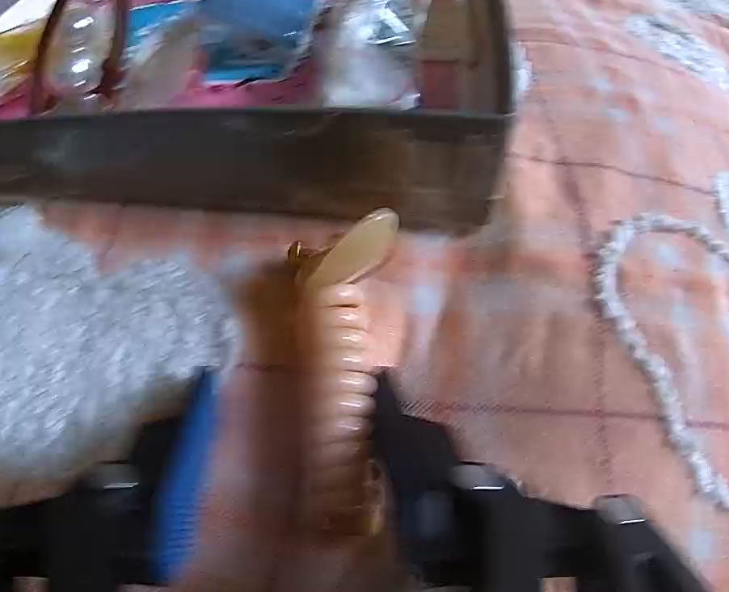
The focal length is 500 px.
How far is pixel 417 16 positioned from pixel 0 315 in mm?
185

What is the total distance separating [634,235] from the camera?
0.435 feet

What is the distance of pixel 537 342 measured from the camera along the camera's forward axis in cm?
12.0

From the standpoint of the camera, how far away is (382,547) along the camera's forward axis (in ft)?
0.325

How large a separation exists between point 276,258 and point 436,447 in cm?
7.6

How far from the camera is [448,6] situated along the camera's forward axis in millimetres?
165

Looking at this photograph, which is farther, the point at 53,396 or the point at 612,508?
the point at 53,396

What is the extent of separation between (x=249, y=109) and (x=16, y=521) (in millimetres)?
104

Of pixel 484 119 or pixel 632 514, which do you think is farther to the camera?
pixel 484 119

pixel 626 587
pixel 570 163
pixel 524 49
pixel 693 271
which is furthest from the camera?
pixel 524 49

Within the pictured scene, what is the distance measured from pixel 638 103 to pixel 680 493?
0.466 ft

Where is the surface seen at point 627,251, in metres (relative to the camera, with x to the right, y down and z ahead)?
(0.077, -0.011, 0.130)

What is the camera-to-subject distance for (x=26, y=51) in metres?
0.175

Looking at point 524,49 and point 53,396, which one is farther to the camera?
point 524,49

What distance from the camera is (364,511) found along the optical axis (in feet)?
0.322

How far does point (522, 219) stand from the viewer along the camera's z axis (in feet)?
0.457

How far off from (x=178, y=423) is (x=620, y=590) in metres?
0.087

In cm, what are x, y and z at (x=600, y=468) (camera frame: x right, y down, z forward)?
(5.6, 4.0, 10.2)

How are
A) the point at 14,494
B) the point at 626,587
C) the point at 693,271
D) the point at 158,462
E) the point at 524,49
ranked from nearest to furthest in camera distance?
1. the point at 626,587
2. the point at 158,462
3. the point at 14,494
4. the point at 693,271
5. the point at 524,49

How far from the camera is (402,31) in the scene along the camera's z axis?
149 millimetres

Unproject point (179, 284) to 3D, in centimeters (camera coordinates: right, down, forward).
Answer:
(-5.5, -0.3, 14.0)

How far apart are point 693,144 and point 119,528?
208mm

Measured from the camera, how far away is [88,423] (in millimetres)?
117
